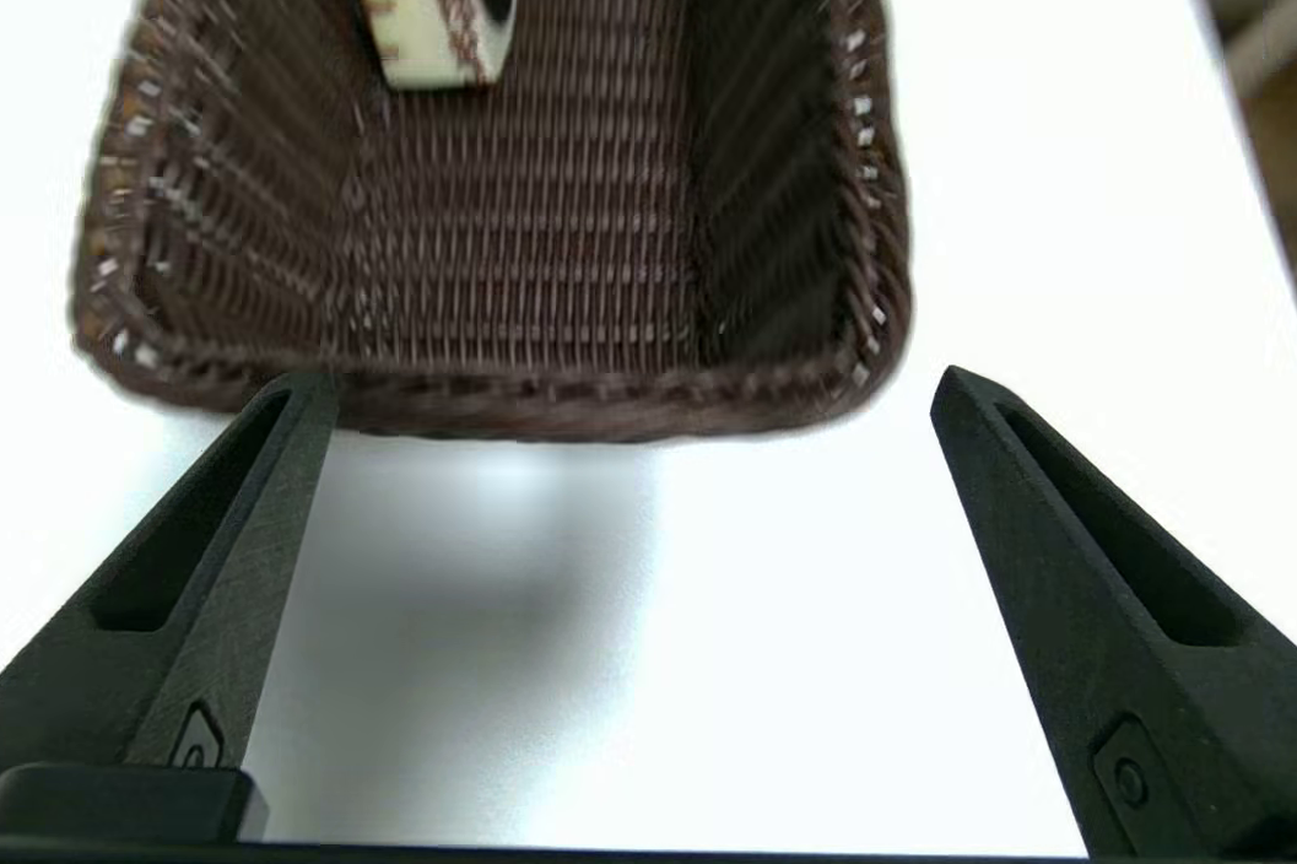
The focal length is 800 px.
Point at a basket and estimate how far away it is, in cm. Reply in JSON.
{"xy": [574, 254], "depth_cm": 29.5}
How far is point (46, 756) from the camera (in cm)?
6.7
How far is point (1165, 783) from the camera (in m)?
0.07
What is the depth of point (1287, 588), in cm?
28.5
